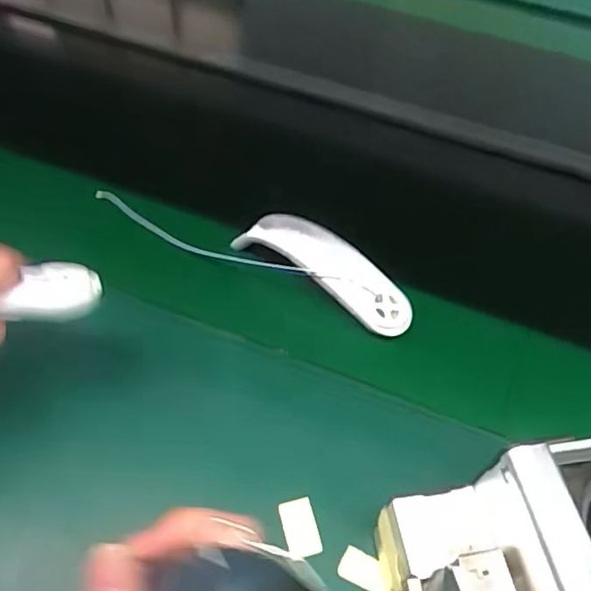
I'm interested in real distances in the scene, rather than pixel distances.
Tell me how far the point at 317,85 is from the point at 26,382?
568mm

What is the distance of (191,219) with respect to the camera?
24.78 inches

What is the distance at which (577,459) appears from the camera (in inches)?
12.87

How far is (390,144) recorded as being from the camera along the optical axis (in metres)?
0.86

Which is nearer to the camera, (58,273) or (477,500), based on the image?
(477,500)

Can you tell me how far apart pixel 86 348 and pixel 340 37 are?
1.03m

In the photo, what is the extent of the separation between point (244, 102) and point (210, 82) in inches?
2.37

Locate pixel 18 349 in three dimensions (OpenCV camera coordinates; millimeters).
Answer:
(-249, 49, 501)

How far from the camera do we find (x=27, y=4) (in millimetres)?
940

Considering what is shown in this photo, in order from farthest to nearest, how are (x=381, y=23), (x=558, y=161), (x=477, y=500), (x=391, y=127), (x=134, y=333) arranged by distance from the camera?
1. (x=381, y=23)
2. (x=391, y=127)
3. (x=558, y=161)
4. (x=134, y=333)
5. (x=477, y=500)

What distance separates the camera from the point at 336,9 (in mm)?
1174

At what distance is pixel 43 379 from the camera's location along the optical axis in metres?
0.50

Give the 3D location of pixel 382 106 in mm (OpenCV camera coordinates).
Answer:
(121, -262, 774)

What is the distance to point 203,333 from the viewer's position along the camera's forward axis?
1.720 ft

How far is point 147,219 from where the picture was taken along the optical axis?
621mm

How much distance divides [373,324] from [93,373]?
0.26 m

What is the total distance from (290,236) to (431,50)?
758 millimetres

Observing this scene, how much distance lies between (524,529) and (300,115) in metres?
0.68

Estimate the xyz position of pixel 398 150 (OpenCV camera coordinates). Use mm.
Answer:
(163, -229, 877)

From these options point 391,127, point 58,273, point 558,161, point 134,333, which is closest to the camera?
point 58,273

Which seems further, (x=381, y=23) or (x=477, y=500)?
(x=381, y=23)

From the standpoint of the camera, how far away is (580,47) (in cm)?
103.5
